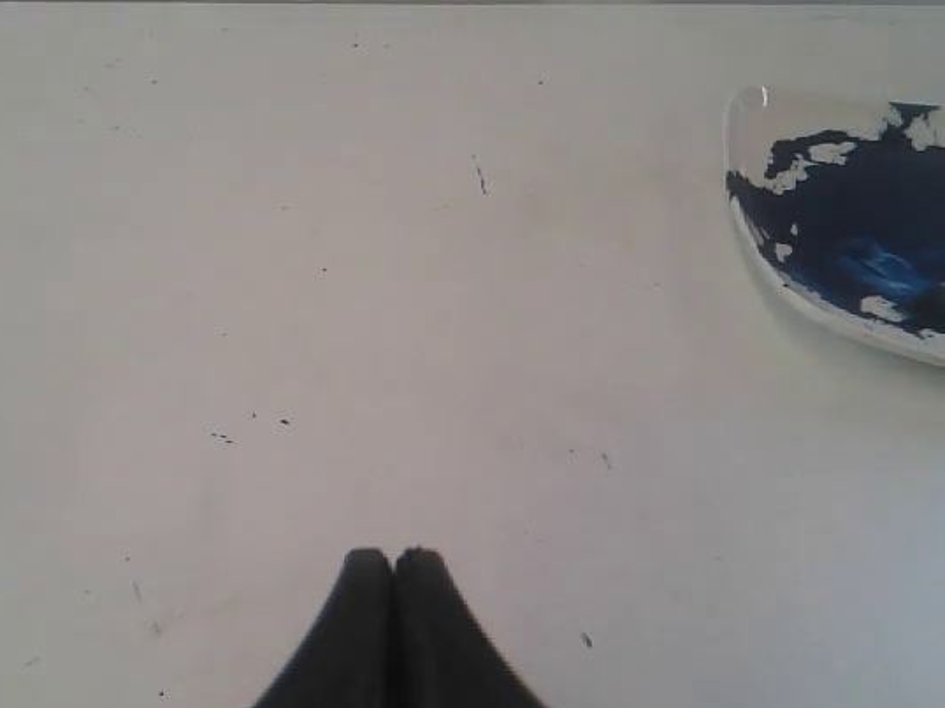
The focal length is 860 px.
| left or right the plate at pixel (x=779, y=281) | Right. |
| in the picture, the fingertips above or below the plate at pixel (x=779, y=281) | Below. |
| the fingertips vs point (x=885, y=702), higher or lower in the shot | Higher. |
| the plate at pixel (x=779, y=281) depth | 39.1 cm. |
